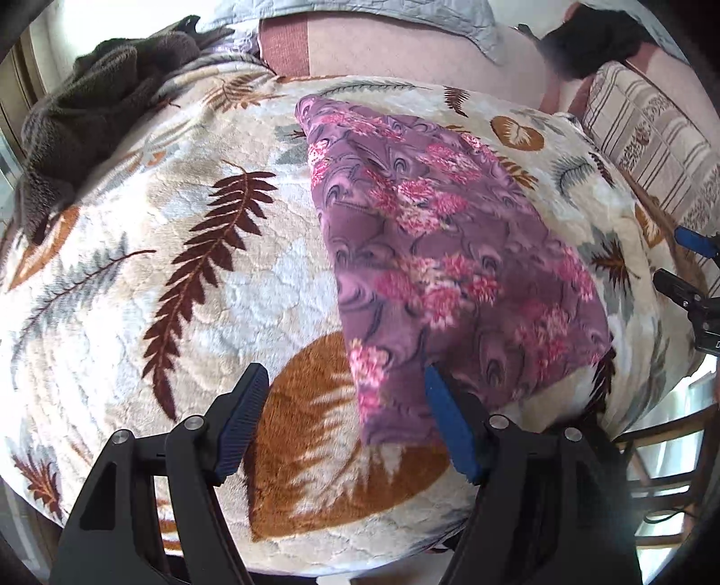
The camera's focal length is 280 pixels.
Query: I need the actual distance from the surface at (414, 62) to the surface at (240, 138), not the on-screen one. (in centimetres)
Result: 44.7
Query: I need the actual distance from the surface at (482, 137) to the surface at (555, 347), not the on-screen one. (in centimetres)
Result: 31.5
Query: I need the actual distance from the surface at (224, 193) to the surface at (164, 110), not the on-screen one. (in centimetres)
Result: 30.6
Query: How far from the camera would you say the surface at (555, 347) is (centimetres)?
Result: 15.5
